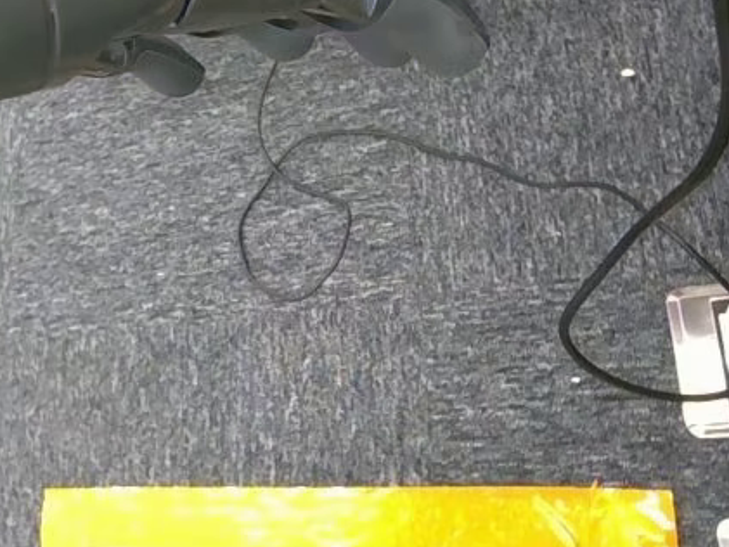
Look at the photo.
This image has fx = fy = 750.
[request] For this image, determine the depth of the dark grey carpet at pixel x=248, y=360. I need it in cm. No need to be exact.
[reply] That's 67 centimetres.
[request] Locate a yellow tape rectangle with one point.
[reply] x=354, y=542
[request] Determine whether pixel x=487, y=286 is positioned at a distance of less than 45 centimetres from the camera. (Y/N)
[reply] N.
